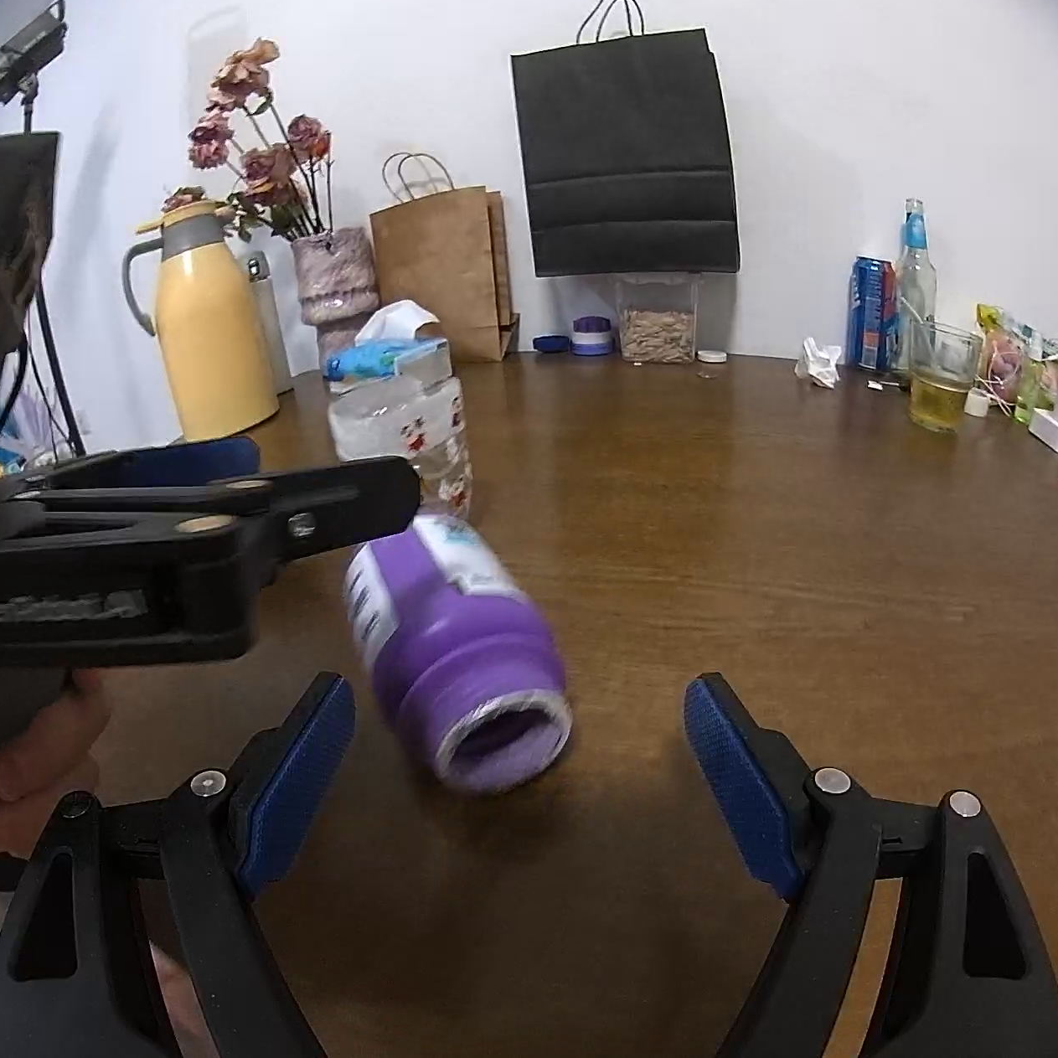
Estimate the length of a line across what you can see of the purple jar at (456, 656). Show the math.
Actual size: about 5.7 cm
Edge pixels: (378, 701), (537, 611)
Size in pixels = sqrt((537 - 378)^2 + (701 - 611)^2) = 183 px
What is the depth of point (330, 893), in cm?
12.6
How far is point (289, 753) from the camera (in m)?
0.082
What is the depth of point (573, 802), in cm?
15.2
